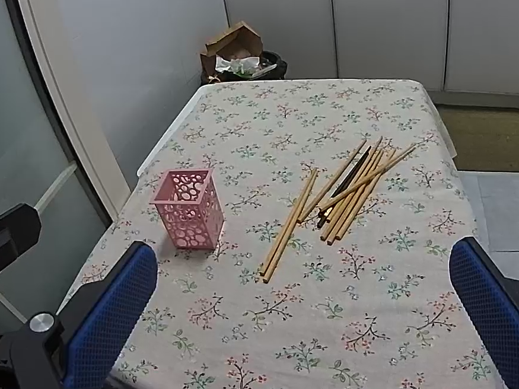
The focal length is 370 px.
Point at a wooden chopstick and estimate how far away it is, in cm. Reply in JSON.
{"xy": [347, 162], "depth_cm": 66.1}
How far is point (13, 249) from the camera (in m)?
0.104
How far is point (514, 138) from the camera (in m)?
1.150
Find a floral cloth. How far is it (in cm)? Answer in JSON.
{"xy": [357, 352], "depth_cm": 36.9}
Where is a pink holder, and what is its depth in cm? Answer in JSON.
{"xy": [199, 223], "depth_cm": 49.4}
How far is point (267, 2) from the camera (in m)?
1.238
